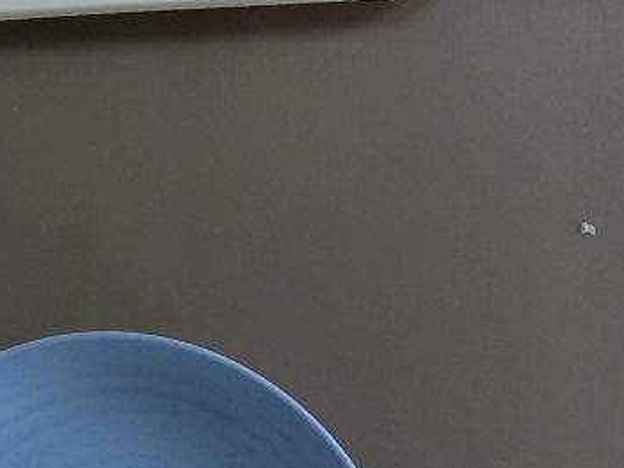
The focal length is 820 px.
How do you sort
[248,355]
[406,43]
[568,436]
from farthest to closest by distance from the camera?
[406,43] > [248,355] > [568,436]

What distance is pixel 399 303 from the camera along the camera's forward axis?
32.3cm

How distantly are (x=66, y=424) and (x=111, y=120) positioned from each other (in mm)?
128

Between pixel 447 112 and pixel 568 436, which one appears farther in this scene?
pixel 447 112

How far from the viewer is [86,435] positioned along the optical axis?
0.321m

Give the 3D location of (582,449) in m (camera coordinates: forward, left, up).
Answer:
(0.303, -0.099, -0.079)

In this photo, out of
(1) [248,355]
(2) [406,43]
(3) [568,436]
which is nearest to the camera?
(3) [568,436]

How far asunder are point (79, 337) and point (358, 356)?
106 millimetres

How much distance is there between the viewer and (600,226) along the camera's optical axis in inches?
12.63

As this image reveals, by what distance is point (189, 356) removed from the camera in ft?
0.978

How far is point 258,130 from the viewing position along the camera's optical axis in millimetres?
345

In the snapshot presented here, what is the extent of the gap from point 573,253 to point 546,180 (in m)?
0.031

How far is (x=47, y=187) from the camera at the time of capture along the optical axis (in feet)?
1.147

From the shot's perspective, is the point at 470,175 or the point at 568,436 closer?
the point at 568,436

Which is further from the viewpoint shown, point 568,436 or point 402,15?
point 402,15

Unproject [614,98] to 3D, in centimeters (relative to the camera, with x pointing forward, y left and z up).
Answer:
(33.2, -12.1, 5.4)

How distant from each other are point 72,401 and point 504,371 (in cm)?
16.7

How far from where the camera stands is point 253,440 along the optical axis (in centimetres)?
30.7

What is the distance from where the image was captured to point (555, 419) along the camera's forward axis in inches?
12.07

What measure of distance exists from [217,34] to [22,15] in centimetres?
8.7

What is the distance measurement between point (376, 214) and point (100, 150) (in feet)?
0.397

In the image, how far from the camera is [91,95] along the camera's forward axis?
0.357 m

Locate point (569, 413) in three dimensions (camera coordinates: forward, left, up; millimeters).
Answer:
(306, -96, -67)
